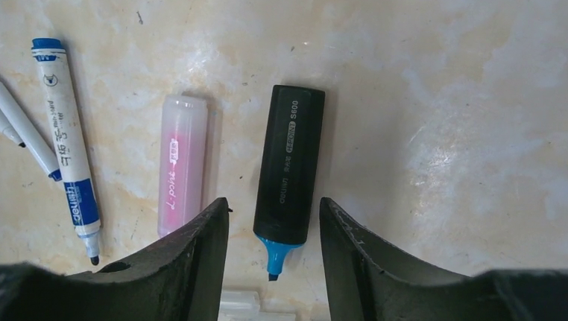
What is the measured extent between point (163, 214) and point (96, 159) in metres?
0.062

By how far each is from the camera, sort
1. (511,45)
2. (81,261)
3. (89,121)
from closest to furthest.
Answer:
(511,45) → (89,121) → (81,261)

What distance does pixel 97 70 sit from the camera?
0.592ft

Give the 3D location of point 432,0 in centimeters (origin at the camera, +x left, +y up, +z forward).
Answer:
(-6.0, 6.4, 12.8)

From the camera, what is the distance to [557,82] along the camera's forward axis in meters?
0.123

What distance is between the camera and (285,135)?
0.144 metres

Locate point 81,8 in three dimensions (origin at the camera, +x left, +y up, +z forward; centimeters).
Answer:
(11.1, 8.3, 17.3)

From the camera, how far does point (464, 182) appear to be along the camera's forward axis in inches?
5.55

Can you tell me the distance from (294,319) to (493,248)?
0.108 meters

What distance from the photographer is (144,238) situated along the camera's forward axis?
201 millimetres

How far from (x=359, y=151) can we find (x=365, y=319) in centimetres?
9.1

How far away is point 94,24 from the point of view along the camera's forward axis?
6.84 inches

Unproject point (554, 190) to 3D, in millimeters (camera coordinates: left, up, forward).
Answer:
(-112, -12, 132)

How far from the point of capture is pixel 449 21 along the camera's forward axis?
5.04 inches

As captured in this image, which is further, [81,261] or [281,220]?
[81,261]

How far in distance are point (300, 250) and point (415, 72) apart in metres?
0.104

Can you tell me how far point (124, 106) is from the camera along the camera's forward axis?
18.1 centimetres

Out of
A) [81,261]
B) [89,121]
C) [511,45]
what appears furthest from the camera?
[81,261]

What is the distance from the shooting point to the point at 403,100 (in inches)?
5.51

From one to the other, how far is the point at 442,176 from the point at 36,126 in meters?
0.238

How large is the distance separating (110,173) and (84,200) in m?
0.022

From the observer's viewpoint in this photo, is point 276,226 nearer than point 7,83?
Yes
